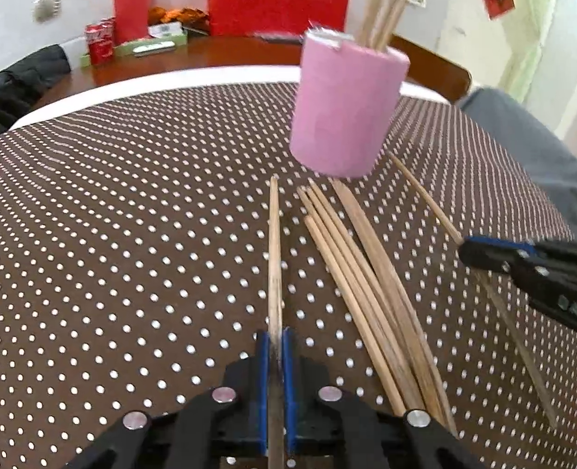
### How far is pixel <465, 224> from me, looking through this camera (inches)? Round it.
9 in

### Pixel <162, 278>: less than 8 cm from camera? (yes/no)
no

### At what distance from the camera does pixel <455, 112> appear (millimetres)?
449 mm

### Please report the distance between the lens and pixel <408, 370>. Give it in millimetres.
131 mm

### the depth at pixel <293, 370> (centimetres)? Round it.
9 cm

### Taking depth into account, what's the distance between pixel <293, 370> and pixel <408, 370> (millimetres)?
81 mm

